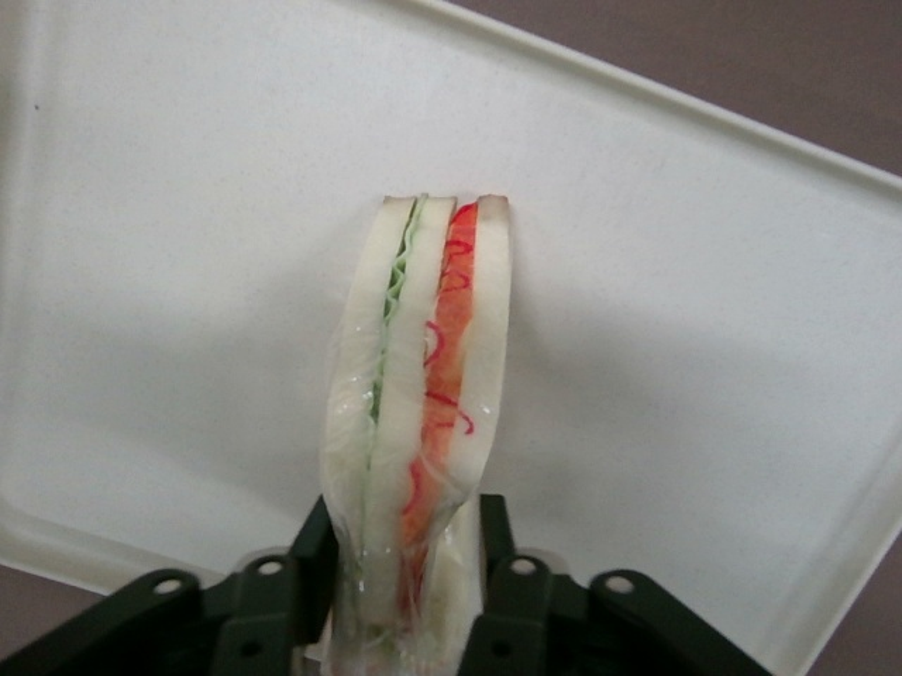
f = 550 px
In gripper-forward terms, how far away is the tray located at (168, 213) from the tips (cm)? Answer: 5.9 cm.
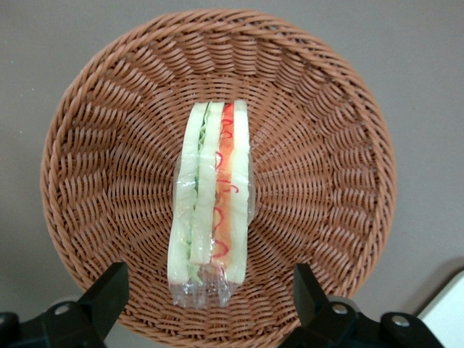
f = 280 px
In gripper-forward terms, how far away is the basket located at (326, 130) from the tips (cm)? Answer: 10.7 cm.
